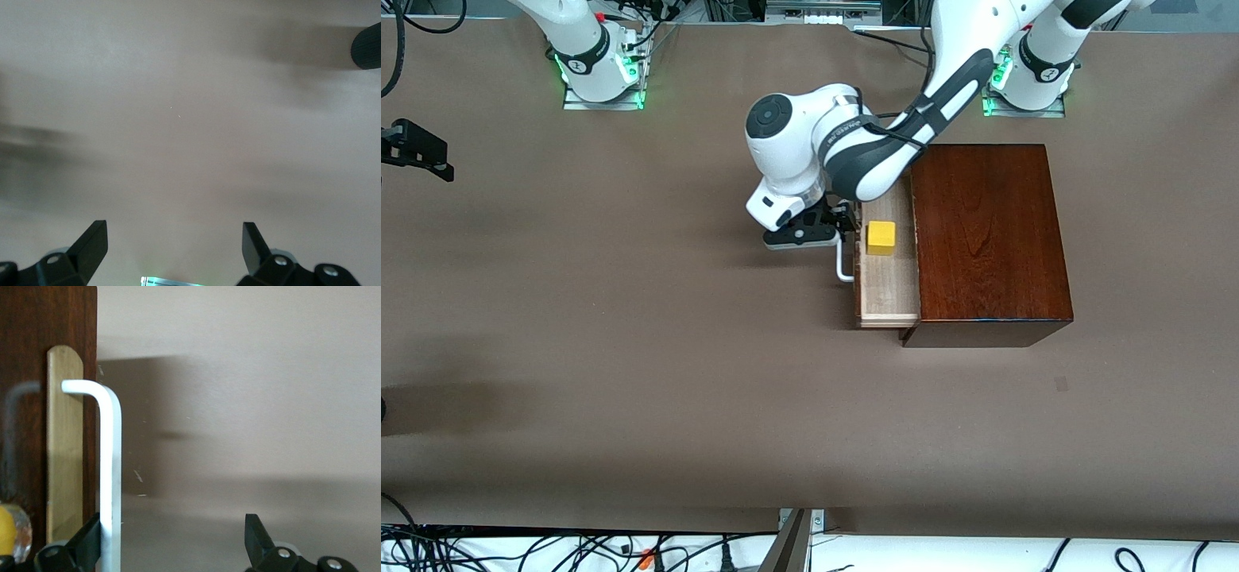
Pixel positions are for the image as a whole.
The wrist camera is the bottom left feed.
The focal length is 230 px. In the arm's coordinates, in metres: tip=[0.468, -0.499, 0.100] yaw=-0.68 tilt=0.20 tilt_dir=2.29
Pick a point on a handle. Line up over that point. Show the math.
Handle: pixel (110, 464)
Going straight down, the gripper lands at: (202, 479)
Gap right in the picture ≈ -0.026 m
Gap up in the picture ≈ 0.046 m
Picture right, in the arm's axes = (cos(yaw), sin(yaw)) = (cos(-0.68), sin(-0.68)) = (0.778, -0.629)
Picture up, in the arm's axes = (-sin(yaw), cos(yaw)) = (0.629, 0.778)
Move = gap right × picture right + gap up × picture up = -0.026 × (0.778, -0.629) + 0.046 × (0.629, 0.778) = (0.009, 0.052) m
Target = tip + move = (0.468, -0.499) + (0.009, 0.052) = (0.477, -0.447) m
Length of the move = √(0.009² + 0.052²) = 0.053 m
Lined up to begin with (within 0.02 m)? 0.053 ≥ 0.02, so no
